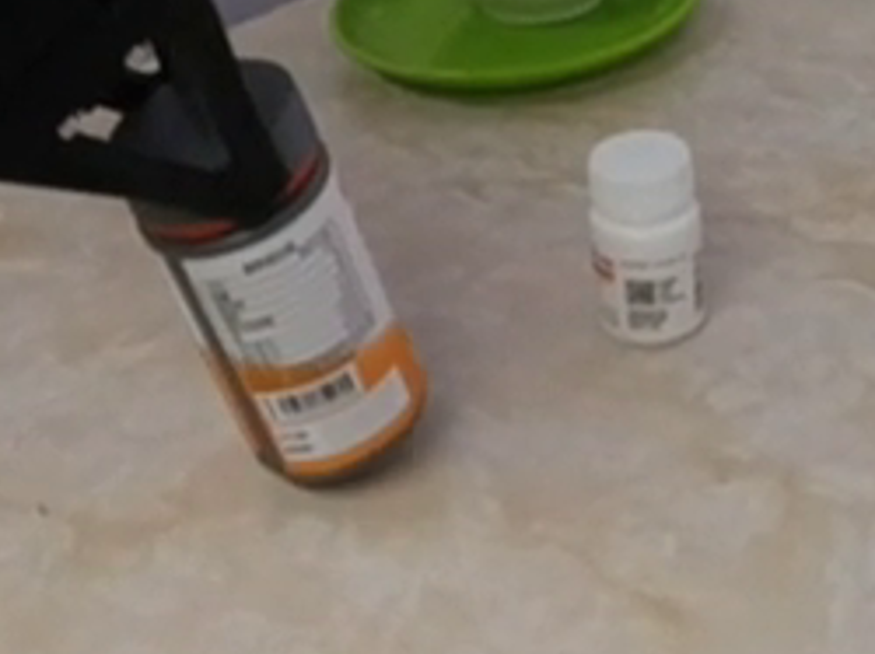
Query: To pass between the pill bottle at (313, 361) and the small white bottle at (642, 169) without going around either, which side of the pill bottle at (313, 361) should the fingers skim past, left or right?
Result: Right.
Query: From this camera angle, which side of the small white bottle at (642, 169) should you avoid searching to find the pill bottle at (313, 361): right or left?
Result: Right.
